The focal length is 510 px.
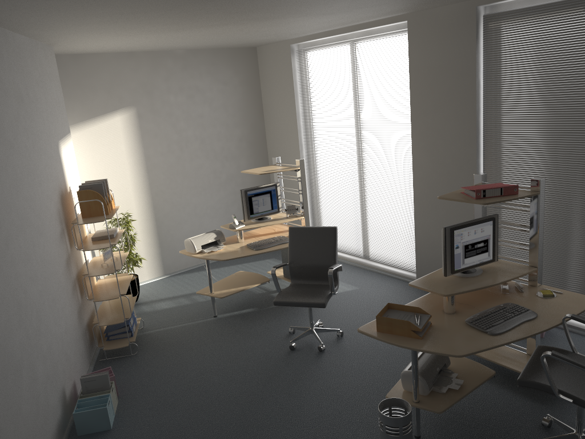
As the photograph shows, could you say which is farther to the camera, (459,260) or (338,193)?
(338,193)

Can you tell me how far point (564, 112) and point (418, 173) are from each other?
1.63m

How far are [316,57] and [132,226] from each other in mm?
3232

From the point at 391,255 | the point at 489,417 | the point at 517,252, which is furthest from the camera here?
the point at 391,255

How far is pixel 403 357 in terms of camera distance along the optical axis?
444cm

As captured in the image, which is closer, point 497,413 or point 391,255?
point 497,413

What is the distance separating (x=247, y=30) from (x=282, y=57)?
1742 mm

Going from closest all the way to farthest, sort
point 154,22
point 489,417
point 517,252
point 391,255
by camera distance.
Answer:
point 489,417 → point 154,22 → point 517,252 → point 391,255

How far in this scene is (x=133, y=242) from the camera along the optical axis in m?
6.26

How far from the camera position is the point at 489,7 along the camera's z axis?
15.4ft

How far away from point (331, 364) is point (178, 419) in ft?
4.45

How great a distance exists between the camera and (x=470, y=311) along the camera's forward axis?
11.7ft

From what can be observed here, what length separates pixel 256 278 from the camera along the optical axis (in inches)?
231

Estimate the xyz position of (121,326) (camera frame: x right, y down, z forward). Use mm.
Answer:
(-1691, 1059, 5008)

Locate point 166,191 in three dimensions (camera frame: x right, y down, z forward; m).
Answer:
(-1.71, -0.38, 6.88)

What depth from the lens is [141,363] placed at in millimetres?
4779

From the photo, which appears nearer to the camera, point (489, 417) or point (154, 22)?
point (489, 417)

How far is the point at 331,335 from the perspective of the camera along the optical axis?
16.2ft

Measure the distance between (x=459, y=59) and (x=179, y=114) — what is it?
370 centimetres

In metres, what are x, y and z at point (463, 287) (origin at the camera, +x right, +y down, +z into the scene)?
(1.21, 0.48, 3.60)

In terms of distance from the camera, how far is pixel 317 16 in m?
4.73

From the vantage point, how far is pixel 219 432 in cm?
369

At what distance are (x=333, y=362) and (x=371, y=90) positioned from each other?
320 cm
